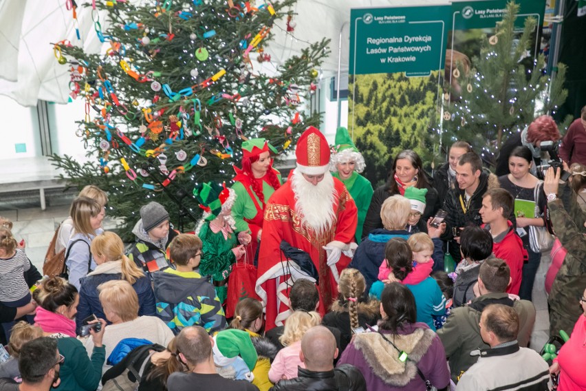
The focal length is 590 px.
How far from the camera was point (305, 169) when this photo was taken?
4.89 m

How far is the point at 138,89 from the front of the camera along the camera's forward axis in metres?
6.19

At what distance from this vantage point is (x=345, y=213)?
5133mm

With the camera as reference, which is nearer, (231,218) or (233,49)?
(231,218)

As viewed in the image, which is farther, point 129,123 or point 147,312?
point 129,123

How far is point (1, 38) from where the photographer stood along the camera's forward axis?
8375mm

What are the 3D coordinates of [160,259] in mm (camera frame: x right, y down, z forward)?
(-1017, 494, 4504)

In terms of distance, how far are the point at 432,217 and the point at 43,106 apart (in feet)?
29.0

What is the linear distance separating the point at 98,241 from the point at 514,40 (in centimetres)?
656

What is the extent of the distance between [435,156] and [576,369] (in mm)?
4625

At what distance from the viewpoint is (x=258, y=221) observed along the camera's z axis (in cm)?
551

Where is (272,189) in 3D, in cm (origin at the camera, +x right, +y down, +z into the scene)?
(-19, -6, 559)

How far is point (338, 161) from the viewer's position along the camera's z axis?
589 cm

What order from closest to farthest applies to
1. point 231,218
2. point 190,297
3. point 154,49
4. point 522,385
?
point 522,385 < point 190,297 < point 231,218 < point 154,49

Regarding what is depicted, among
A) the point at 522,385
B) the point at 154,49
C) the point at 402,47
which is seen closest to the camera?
the point at 522,385

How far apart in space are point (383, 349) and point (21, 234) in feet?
23.7

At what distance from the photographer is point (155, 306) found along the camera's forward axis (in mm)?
4020

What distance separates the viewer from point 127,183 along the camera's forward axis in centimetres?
651

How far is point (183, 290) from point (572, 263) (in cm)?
270

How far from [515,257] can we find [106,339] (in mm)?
2918

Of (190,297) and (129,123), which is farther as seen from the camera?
(129,123)

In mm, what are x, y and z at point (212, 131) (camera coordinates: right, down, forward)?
(-836, -665, 6062)

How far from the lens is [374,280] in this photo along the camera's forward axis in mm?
4398
